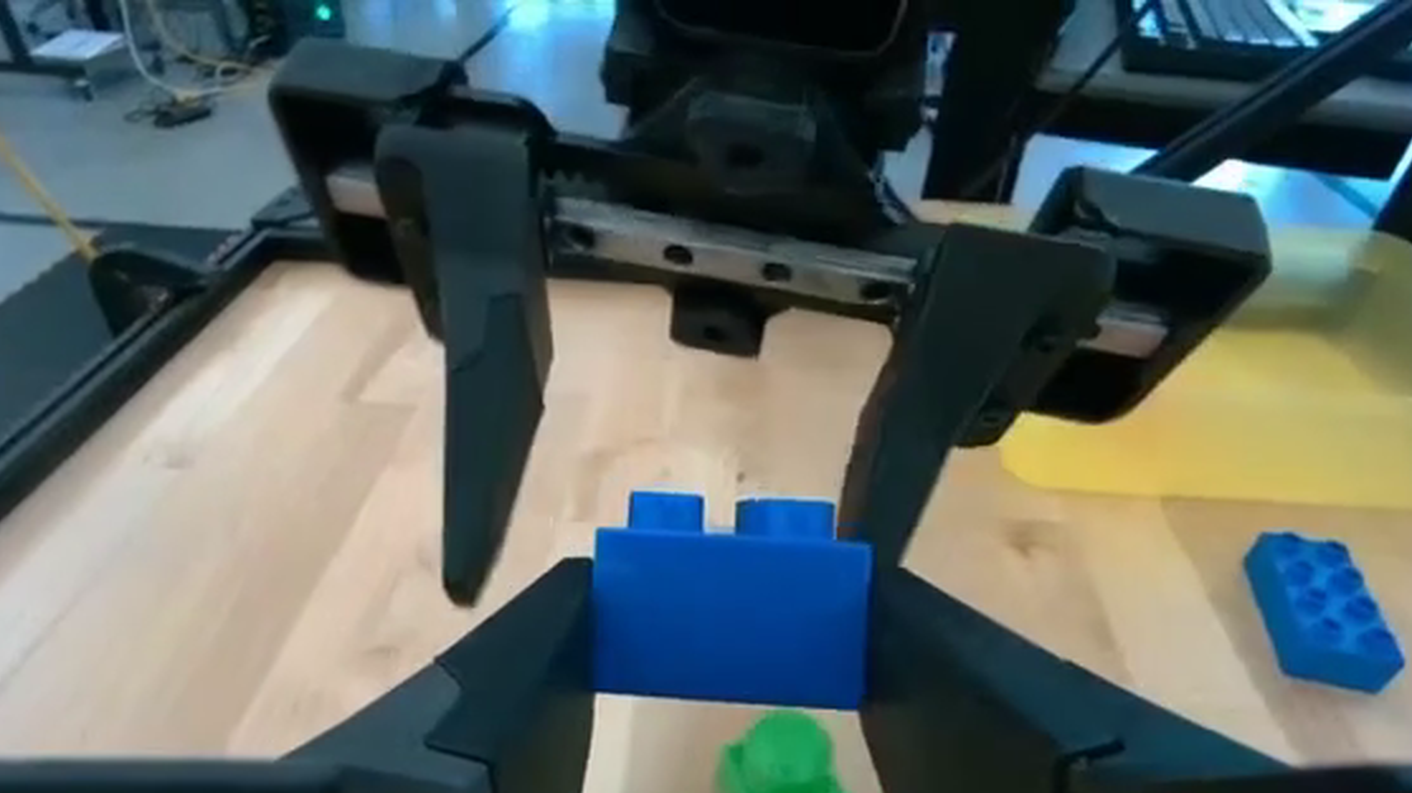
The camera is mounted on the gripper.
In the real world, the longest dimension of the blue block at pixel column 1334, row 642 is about 6.2 cm.
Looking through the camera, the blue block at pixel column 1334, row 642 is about 30.2 cm away.
